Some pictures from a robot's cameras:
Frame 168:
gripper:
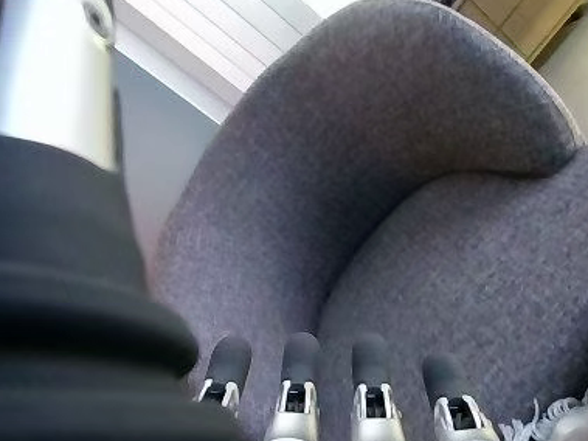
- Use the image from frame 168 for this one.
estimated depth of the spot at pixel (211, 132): 118.9 cm
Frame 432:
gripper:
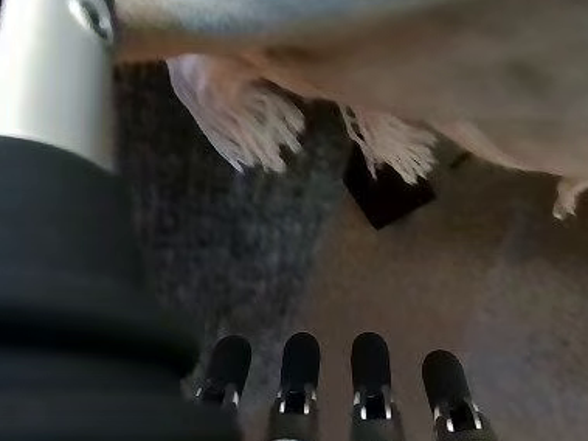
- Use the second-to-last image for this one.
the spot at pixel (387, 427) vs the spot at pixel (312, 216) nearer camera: the spot at pixel (387, 427)
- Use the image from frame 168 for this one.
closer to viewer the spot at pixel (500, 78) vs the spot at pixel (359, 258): the spot at pixel (500, 78)
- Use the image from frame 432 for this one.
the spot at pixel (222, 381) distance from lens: 14.5 cm
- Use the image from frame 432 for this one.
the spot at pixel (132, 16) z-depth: 8.1 cm
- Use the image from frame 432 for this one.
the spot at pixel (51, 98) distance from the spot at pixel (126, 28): 2.9 cm
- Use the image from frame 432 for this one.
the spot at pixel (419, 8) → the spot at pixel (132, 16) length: 4.7 cm
